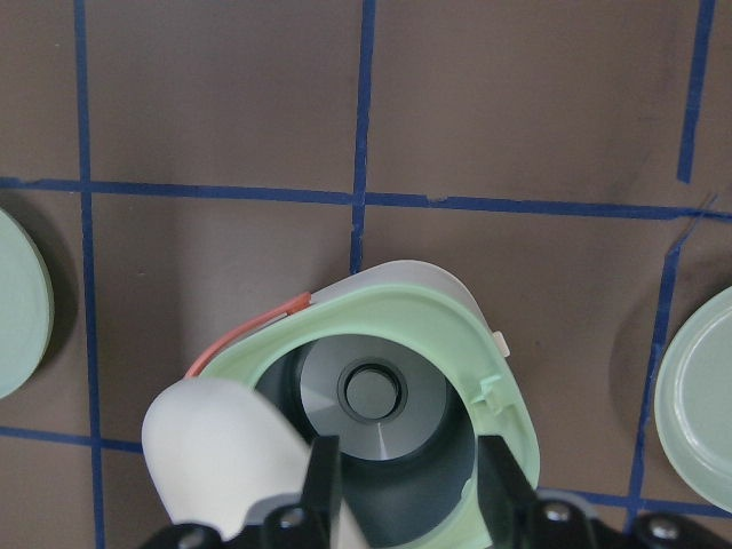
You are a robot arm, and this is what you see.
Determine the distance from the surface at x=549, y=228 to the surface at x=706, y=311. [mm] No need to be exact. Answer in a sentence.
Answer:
That's roughly 127 mm.
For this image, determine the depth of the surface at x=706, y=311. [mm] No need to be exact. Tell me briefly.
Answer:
About 387 mm from the camera.
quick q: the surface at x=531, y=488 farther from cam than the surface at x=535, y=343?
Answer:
No.
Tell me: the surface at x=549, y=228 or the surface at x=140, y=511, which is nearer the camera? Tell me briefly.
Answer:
The surface at x=549, y=228.
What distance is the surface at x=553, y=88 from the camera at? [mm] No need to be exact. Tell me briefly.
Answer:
Roughly 393 mm.
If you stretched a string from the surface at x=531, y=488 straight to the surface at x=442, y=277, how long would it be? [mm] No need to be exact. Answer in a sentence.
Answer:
I get 254 mm.
